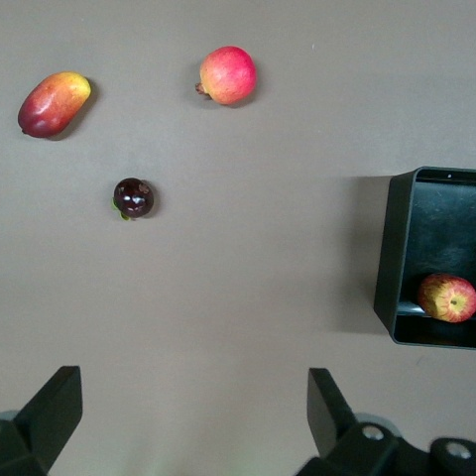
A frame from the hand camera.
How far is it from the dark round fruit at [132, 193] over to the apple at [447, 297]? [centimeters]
Approximately 48.1 centimeters.
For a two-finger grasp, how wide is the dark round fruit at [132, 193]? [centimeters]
I'd put it at 5.9 centimeters.
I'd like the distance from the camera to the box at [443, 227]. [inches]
Approximately 23.6 inches.
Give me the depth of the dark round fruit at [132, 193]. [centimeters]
56.7 centimeters or so.
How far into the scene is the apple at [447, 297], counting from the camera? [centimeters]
54.9 centimeters from the camera.
